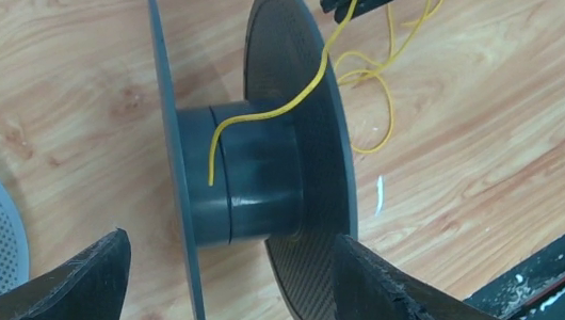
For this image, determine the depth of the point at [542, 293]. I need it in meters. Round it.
0.42 m.
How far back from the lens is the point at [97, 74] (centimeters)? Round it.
It's about 35 cm away.
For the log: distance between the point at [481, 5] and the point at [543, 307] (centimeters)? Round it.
They're about 27 cm apart.
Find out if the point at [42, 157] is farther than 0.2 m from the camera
Yes
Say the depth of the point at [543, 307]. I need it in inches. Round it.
Somewhere near 16 in.
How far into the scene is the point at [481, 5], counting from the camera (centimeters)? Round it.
Estimated at 44 cm.
